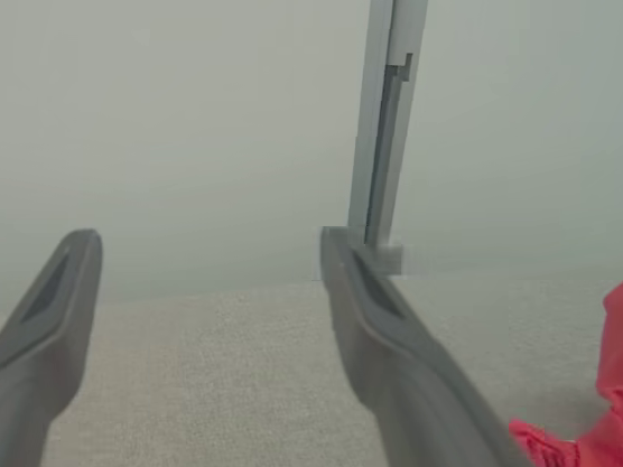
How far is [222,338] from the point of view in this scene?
1.268 ft

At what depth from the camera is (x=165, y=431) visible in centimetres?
30.1

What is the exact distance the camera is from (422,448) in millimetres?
71

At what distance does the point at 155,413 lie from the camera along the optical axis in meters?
0.313

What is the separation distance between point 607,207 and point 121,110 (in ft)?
2.463

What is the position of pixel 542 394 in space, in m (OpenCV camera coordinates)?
(0.139, 0.098, 0.363)

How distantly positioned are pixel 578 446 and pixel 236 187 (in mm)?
515

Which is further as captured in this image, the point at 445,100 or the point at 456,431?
the point at 445,100

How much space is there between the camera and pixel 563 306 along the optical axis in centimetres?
46.8

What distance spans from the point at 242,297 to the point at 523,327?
0.209 m

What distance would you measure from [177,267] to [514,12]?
21.38 inches

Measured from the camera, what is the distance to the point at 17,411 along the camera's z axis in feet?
0.217

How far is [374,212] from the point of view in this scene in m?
0.804

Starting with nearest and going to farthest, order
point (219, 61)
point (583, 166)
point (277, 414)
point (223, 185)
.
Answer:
point (277, 414), point (219, 61), point (223, 185), point (583, 166)

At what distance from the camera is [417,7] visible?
0.688m

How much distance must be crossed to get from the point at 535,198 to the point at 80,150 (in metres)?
0.655

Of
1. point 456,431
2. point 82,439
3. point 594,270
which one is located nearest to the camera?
point 456,431

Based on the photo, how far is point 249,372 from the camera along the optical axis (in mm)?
355

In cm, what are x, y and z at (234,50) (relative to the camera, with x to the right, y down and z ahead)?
(-8.8, -21.2, 62.4)

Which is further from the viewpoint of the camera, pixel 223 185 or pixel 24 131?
pixel 223 185

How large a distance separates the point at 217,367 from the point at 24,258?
41.2 cm

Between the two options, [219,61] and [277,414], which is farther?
[219,61]

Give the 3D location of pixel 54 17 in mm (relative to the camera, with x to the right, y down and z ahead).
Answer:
(-272, -231, 539)
